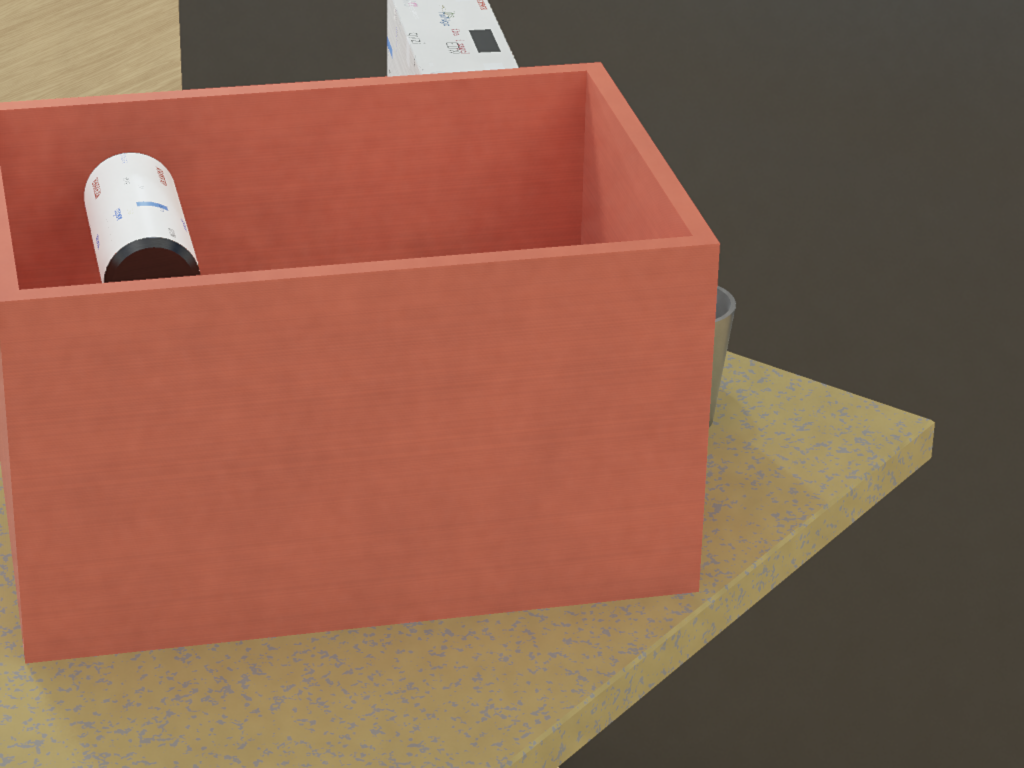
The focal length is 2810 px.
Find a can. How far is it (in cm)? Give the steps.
Pixel: (137, 221)
Edges: (91, 229), (181, 209)
Apparent span = √((181 - 91)² + (229 - 209)²) = 92 px
Actual span ≈ 5.1 cm
Distance from the camera = focal length × actual span / apparent span = 2810 × 5.1 / 92 = 155.8 cm
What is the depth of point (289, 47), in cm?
246.2
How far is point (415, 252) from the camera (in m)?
1.739
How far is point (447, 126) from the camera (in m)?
1.703
